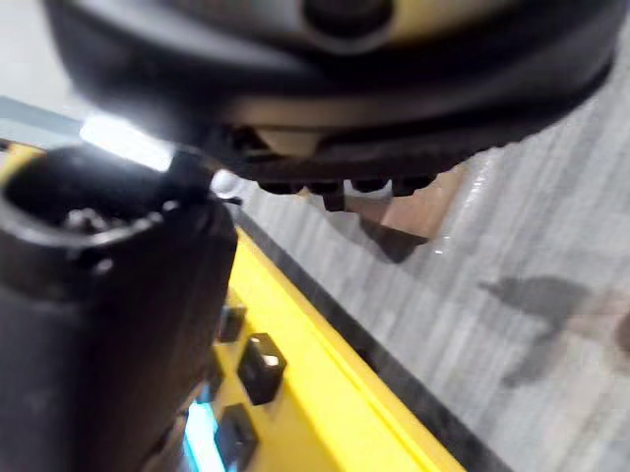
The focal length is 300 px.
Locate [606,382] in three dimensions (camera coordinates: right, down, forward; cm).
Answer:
(47.2, 23.2, 48.7)

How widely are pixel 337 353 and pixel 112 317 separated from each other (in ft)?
1.87

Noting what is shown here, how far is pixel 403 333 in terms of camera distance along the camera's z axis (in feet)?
2.49

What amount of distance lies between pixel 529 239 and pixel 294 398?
0.59m

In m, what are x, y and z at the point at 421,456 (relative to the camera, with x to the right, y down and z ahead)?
(0.153, 0.330, 0.458)

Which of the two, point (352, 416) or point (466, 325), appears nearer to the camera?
point (352, 416)

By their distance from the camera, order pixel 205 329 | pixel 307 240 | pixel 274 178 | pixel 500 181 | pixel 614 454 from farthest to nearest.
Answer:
pixel 307 240 → pixel 500 181 → pixel 614 454 → pixel 205 329 → pixel 274 178

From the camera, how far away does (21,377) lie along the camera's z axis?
7.3cm

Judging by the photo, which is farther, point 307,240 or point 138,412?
point 307,240

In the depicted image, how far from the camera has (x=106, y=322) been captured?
0.06 meters

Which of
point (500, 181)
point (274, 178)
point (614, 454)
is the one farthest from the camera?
point (500, 181)

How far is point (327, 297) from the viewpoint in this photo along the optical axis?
95.6 cm

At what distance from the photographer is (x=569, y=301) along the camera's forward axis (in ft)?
1.77

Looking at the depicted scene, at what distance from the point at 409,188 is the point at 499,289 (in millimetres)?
638

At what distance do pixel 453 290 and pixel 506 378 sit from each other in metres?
0.19

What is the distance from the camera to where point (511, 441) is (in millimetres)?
568

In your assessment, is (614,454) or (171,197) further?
(614,454)

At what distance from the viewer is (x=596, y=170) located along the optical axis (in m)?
0.53

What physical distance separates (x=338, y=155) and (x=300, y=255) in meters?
1.03

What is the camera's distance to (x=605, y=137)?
0.53m

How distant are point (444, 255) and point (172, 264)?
0.72 m

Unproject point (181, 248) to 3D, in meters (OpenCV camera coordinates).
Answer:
(-0.033, 0.002, 0.070)

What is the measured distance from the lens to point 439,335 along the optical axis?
69.5 cm
